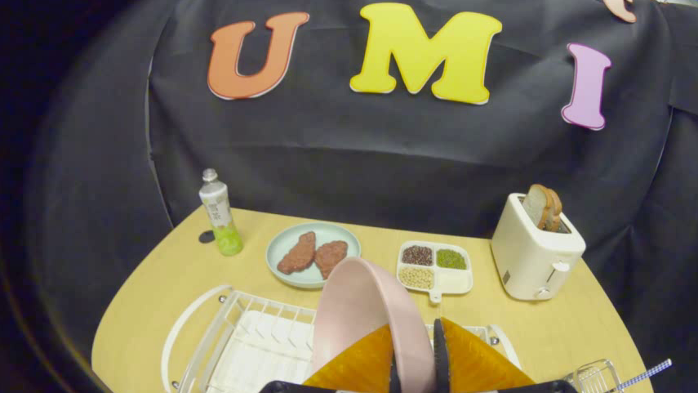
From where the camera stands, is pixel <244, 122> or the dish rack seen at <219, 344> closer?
dish rack seen at <219, 344>
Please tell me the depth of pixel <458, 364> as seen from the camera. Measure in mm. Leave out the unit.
80
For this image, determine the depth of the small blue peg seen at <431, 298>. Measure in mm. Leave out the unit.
no small blue peg visible
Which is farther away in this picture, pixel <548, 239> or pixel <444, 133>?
pixel <444, 133>
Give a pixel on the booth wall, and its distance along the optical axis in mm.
<415, 148>, 658 mm
